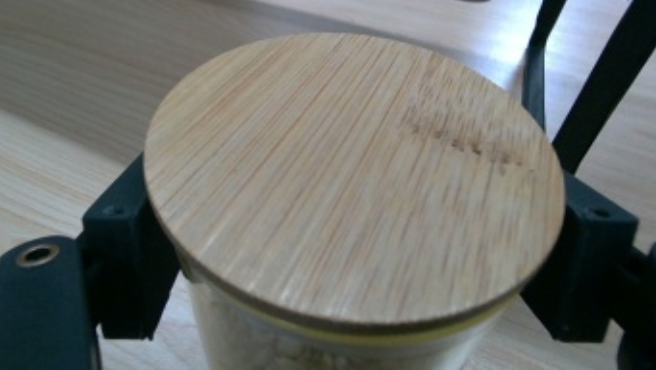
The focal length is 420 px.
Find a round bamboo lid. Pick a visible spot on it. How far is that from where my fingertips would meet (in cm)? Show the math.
Where the fingertips would meet: at (329, 162), depth ≈ 11.2 cm
Round bamboo lid: at (353, 176), depth ≈ 5.4 cm
Ahead = object depth - fingertip depth = 5.4 - 11.2 = -5.8 cm
Right of the fingertips ≈ -0.2 cm
Down from the fingertips ≈ -0.2 cm
Total distance = √(ahead² + right² + down²) = √((-5.8)² + (-0.2)² + (-0.2)²) = 5.8 cm
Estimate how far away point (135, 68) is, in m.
0.282
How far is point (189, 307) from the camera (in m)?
0.152
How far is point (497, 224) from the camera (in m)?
0.050
